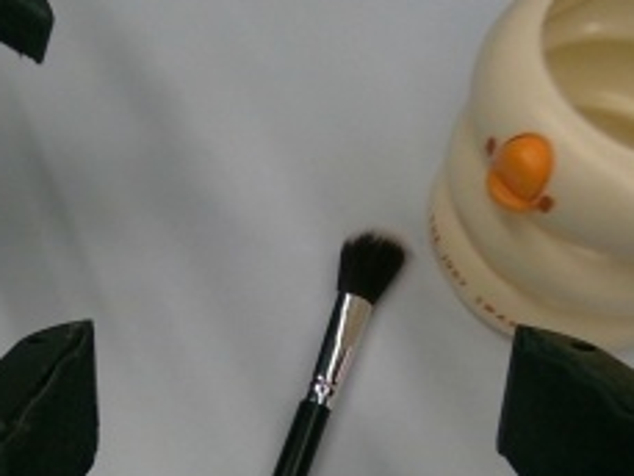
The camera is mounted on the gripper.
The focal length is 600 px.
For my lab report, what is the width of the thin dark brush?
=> 2.3 cm.
